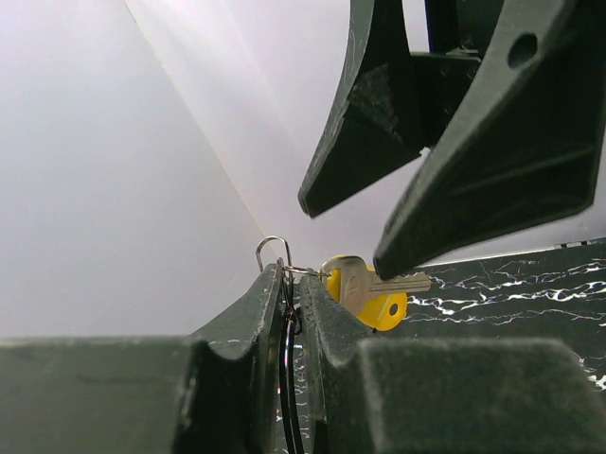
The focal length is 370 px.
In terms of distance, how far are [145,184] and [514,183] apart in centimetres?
76.2

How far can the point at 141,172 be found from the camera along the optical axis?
772 millimetres

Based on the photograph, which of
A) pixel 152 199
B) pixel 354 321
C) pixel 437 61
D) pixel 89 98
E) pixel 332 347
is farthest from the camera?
pixel 152 199

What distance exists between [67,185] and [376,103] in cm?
65.6

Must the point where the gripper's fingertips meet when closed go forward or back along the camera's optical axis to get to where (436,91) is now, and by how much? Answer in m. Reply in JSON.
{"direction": "forward", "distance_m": 0.023}

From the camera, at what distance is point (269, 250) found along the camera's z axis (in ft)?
3.452

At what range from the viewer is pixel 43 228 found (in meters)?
0.620

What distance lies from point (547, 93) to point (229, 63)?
2.423 feet

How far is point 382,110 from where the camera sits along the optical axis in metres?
0.176

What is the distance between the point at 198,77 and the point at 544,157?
0.802m

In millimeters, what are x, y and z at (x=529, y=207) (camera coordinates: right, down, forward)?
(84, -8, 133)

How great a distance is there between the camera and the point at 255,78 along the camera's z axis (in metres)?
0.749

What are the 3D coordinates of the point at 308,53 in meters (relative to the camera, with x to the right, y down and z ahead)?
(0.022, -0.321, 0.673)

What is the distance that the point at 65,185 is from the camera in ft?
2.146

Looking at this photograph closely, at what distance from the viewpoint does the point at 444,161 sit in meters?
0.120

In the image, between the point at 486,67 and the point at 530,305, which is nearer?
the point at 486,67

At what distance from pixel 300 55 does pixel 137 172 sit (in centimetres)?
40.1

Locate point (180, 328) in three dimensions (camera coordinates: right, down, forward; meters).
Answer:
(-0.248, 0.213, 0.794)

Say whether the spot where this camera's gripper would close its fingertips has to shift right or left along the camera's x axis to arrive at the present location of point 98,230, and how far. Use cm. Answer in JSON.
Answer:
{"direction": "left", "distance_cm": 36.8}

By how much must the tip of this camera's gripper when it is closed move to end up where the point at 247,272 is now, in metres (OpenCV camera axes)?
(-0.125, 0.094, 0.822)

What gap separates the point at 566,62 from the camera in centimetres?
10.5

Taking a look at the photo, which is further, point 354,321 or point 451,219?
point 451,219

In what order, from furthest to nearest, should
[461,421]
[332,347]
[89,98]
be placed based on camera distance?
1. [89,98]
2. [332,347]
3. [461,421]

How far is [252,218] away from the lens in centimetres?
101.2

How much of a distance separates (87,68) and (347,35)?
1.607 feet

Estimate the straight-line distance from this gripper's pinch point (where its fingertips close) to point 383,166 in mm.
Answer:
79

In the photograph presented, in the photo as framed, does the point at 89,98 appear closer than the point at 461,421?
No
